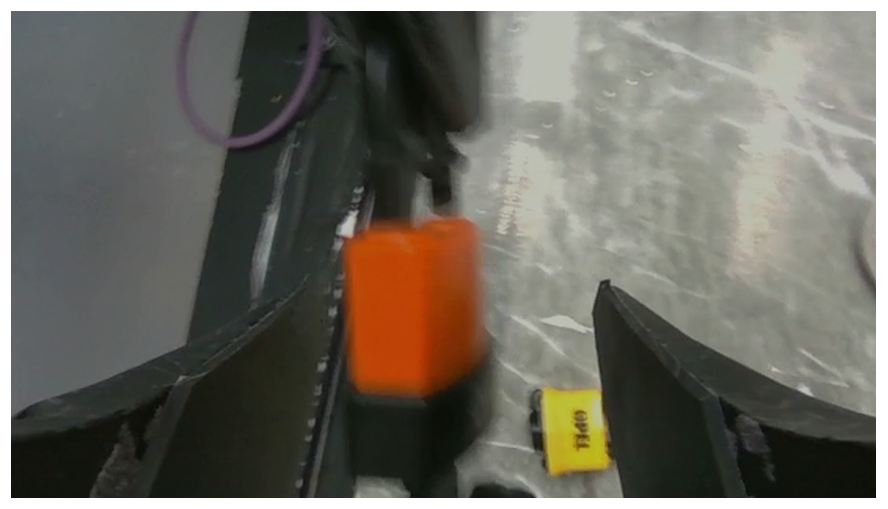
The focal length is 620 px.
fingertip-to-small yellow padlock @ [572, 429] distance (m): 0.228
